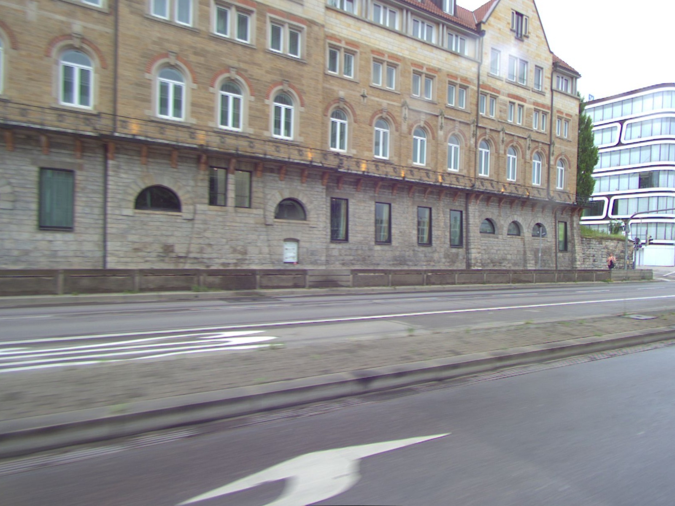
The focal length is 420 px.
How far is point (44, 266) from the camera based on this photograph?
16440 mm

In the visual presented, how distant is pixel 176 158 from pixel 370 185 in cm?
1038

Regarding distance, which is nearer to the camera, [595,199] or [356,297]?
[356,297]

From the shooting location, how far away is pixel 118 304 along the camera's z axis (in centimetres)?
1217

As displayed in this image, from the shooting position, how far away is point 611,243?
119 ft

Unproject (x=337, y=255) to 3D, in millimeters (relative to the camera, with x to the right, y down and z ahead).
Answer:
(7, 116, 22630)

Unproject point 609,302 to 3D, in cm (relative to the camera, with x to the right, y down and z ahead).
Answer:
(938, 164, 1392)

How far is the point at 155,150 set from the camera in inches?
706

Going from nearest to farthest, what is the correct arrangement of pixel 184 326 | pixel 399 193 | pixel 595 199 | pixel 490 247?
pixel 184 326 → pixel 399 193 → pixel 490 247 → pixel 595 199

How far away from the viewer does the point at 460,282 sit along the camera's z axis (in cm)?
2135

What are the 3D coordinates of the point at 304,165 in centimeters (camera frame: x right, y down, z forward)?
(-159, -411, 2058)

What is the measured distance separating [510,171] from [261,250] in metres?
20.3

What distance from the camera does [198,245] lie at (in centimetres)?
1853

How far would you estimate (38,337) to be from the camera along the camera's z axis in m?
7.44

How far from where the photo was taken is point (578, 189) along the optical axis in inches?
1549

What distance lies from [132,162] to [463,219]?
19.5 m

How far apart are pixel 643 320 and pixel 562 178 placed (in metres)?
27.4

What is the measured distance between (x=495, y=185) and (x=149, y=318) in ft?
83.0

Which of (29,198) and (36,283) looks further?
(29,198)

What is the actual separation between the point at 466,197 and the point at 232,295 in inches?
704

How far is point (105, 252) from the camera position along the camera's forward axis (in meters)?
17.0

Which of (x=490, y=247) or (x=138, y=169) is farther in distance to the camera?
(x=490, y=247)

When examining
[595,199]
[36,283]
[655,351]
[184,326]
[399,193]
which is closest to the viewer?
[655,351]
